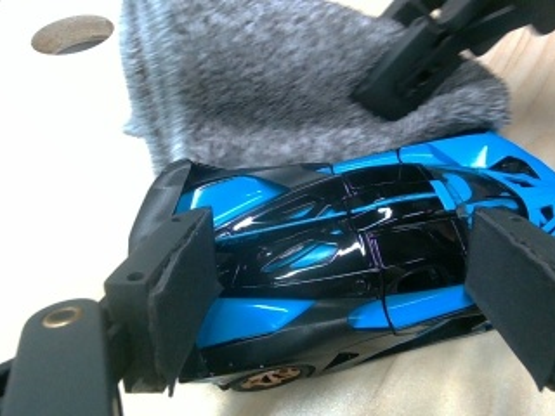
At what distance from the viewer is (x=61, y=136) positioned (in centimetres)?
18.8

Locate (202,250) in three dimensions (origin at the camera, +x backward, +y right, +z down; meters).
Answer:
(-0.084, -0.016, 0.009)

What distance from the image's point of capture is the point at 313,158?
14.4 centimetres

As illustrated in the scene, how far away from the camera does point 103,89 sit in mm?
210

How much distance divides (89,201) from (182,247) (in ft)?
0.339

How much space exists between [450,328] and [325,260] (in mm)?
48

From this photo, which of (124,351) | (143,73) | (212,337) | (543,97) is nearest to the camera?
(124,351)

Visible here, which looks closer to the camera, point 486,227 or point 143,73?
point 486,227

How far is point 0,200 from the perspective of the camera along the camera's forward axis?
165 mm

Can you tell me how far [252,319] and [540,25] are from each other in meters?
0.118

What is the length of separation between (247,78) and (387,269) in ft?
0.279

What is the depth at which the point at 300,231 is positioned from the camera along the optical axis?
0.096 meters

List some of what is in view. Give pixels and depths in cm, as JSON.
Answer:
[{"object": "cloth", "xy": [285, 78], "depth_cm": 14.0}]

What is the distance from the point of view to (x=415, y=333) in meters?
0.104

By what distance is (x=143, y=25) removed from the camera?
0.438ft

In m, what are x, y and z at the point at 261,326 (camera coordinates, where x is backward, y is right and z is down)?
(-0.087, -0.004, 0.027)

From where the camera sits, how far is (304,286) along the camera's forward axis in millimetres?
90

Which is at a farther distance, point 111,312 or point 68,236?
point 68,236
